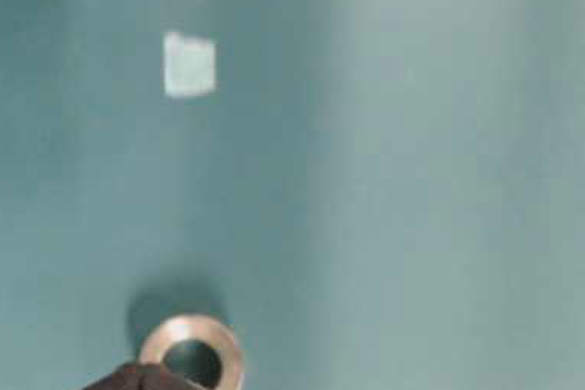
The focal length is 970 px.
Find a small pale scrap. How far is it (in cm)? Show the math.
Location: (189, 55)
Opposite edges: (189, 37), (189, 96)
Span in pixels = 96 − 37 = 59 px
Actual span ≈ 1.4 cm
Depth = focal length × actual span / span in pixels = 970 × 1.4 / 59 = 23.0 cm
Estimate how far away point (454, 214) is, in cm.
23.7
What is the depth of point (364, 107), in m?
0.23
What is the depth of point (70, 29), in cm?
23.0
